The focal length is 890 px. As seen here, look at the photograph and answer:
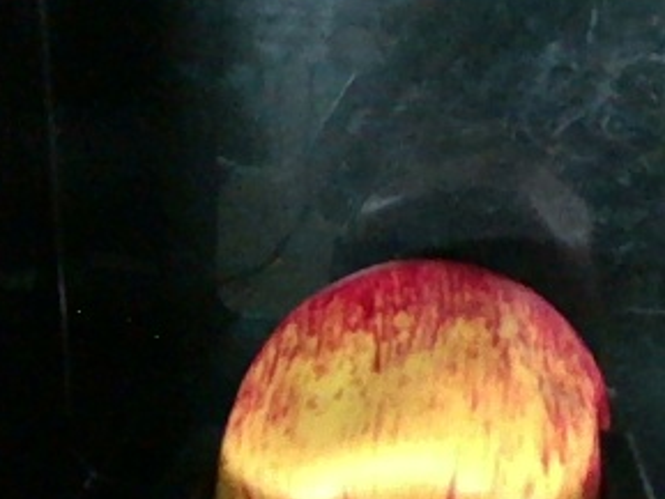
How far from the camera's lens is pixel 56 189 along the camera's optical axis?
0.644 feet

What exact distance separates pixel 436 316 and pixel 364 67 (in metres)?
0.051

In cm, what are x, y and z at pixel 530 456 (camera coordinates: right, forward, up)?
(2.9, 13.0, -3.0)

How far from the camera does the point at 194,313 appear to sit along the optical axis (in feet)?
0.655

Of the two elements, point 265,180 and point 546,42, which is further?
point 265,180

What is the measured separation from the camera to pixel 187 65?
0.581ft

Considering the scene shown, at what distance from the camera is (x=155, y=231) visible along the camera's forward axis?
0.636 ft

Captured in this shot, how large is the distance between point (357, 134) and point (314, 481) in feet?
0.228

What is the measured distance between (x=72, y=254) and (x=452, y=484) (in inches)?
4.26

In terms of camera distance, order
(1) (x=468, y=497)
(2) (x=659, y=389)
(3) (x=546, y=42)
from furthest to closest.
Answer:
(2) (x=659, y=389)
(3) (x=546, y=42)
(1) (x=468, y=497)

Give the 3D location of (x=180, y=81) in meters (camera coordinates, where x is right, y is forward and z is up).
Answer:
(-0.029, 0.179, 0.033)

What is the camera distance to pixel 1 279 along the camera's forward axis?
188 mm

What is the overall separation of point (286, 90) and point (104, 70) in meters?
0.037

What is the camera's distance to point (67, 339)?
0.211 metres

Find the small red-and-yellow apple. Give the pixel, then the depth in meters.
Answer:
(410, 486), 0.128 meters

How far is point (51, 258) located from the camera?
0.203 meters

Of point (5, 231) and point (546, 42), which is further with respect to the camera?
point (5, 231)

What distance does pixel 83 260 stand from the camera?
0.202 m
